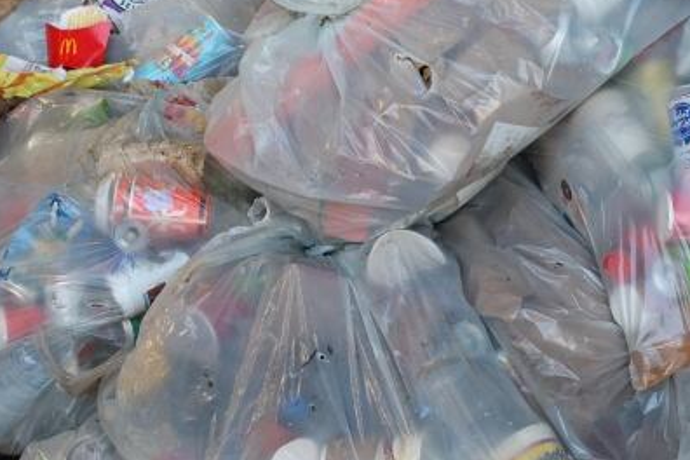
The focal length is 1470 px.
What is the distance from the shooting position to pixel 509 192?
7.40 ft

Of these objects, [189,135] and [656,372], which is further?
[189,135]

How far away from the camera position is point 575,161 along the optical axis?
2.15 meters

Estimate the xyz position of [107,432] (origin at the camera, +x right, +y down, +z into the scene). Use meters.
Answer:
(-0.34, 0.29, 2.13)

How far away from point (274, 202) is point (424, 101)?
0.30 m

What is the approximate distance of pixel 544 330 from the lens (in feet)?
6.82

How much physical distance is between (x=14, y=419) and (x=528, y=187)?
88cm

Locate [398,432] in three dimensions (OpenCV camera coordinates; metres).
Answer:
(0.07, 0.27, 1.96)

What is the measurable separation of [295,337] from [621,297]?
18.0 inches

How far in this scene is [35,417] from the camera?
2.33m

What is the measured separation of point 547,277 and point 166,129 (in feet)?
2.27

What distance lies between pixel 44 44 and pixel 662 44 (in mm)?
1202

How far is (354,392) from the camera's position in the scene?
2.00 meters

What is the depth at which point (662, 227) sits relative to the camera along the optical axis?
203 centimetres

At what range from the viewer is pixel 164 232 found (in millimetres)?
2280

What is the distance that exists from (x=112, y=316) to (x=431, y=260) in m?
0.51

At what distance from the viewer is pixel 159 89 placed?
2.54 metres

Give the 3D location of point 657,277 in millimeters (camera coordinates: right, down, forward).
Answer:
(432, 66, 2023)

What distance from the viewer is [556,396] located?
2.06 m

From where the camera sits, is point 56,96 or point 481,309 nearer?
point 481,309

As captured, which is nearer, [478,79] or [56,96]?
[478,79]
